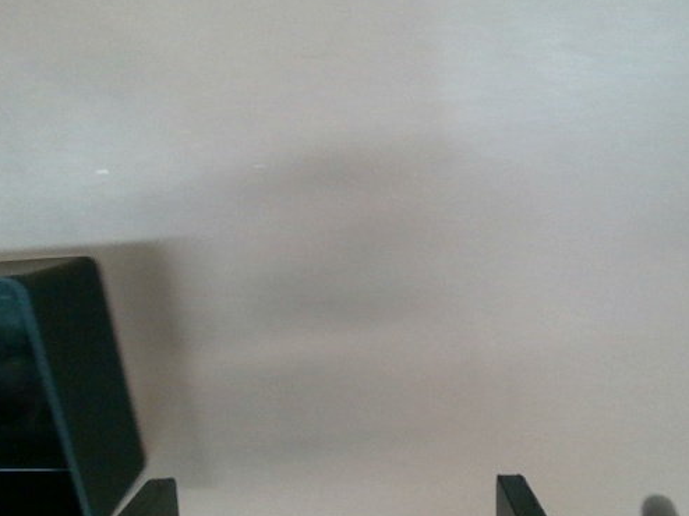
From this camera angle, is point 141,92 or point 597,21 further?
point 141,92

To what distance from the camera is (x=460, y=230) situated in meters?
0.428

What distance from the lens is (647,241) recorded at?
40.3 cm

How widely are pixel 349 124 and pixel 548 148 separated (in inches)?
6.01

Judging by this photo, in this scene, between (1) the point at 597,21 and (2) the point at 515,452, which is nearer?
(1) the point at 597,21

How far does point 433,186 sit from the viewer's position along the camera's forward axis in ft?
1.392

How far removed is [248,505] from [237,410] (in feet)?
0.347

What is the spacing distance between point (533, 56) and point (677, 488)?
15.16 inches

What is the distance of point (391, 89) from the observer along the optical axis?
0.413 meters

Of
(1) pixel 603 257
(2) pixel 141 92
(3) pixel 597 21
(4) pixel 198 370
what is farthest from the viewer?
(4) pixel 198 370

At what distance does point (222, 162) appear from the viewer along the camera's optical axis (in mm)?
451

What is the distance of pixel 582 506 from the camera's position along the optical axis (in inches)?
18.31

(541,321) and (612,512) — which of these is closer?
(541,321)

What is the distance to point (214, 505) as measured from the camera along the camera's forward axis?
1.756ft

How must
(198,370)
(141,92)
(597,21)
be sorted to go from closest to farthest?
(597,21), (141,92), (198,370)

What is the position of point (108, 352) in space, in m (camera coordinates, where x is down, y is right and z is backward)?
(0.083, -0.207, -0.479)

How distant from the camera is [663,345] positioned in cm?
41.9

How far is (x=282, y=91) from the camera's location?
42.9 centimetres

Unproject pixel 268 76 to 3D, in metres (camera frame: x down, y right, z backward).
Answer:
(-0.140, -0.058, -0.428)

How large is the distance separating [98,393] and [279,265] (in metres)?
0.185

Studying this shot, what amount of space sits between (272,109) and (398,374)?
0.244m

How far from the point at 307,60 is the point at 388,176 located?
0.106 m

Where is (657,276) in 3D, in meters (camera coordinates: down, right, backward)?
(0.015, 0.245, -0.408)
